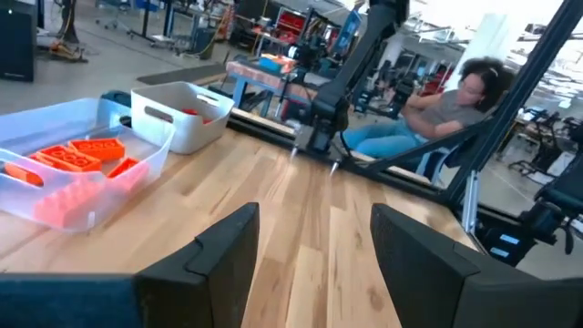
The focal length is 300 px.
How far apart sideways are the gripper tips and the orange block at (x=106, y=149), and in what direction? 11.3 in left, roughly.
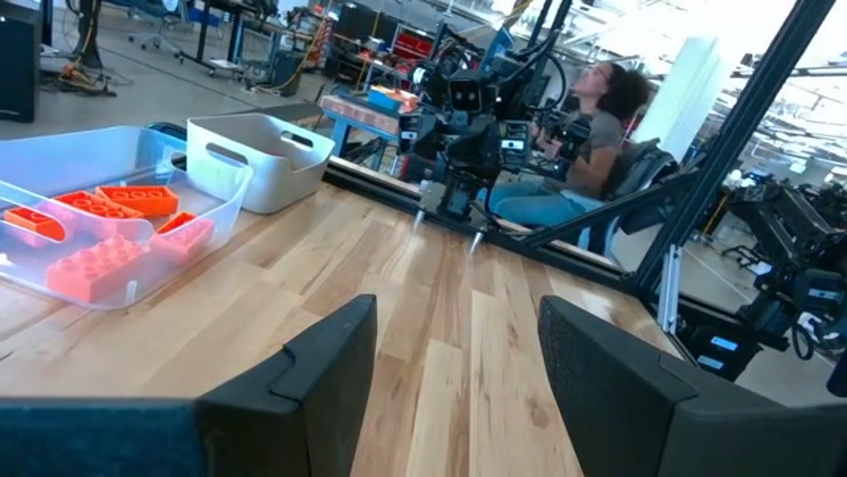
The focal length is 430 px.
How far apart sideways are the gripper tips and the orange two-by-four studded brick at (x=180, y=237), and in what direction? 8.6 in left, roughly.
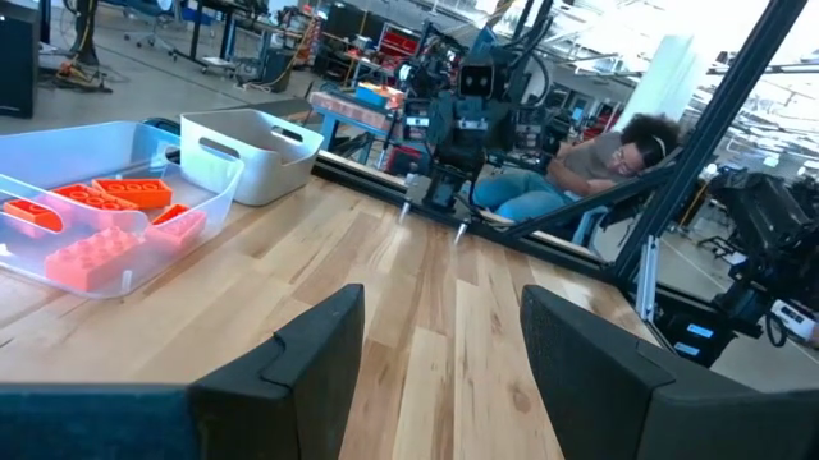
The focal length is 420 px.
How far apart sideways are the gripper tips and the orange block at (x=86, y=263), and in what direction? 9.8 in left, roughly.
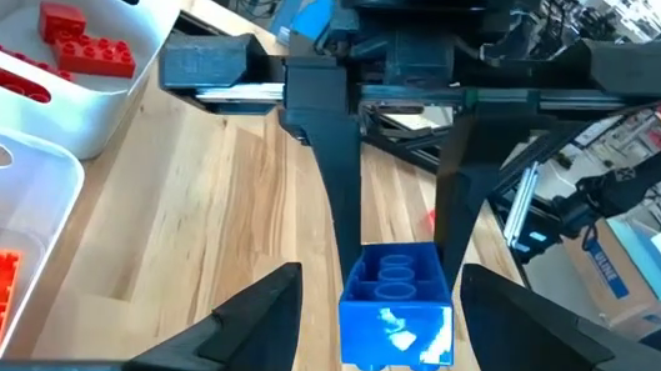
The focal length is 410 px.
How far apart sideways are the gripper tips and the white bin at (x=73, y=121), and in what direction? 8.6 in left, roughly.
